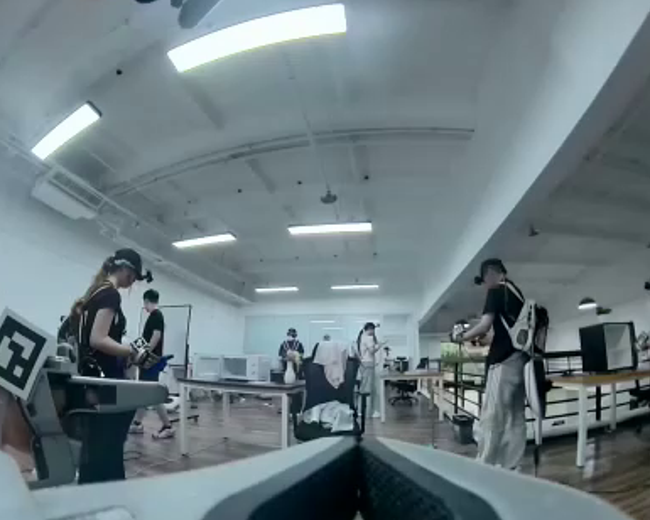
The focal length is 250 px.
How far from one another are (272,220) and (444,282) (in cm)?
363.5

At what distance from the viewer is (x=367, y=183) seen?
4.159m

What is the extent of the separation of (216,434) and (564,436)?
437.3cm

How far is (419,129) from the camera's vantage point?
279.0 centimetres

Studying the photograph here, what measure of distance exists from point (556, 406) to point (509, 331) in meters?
1.921

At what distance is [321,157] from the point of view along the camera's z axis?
3.743m

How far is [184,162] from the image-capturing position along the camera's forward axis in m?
3.506

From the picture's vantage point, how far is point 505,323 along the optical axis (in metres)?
1.568

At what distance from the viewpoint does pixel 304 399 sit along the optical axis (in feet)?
7.013

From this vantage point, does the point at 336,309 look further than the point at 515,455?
Yes

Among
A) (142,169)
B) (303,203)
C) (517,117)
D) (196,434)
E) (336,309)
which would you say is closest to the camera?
(517,117)

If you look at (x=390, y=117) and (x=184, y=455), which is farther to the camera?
(x=390, y=117)

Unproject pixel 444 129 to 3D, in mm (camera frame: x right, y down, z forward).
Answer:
(1351, -1598, 2724)

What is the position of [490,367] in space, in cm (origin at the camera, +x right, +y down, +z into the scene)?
(125.4, 78.4, 155.9)

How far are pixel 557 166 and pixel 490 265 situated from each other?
943 mm

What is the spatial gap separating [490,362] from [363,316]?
3.973 metres

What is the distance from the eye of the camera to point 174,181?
4225 millimetres

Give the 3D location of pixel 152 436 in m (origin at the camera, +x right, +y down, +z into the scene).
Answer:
(-2.244, 2.056, 2.429)

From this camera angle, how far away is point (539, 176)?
1.419 m

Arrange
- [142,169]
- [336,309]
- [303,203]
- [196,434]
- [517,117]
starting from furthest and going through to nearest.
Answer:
[336,309]
[303,203]
[142,169]
[196,434]
[517,117]

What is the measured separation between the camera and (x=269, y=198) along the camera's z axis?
15.415 feet

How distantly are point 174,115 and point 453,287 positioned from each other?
4733 millimetres

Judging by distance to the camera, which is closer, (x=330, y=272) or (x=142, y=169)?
(x=142, y=169)
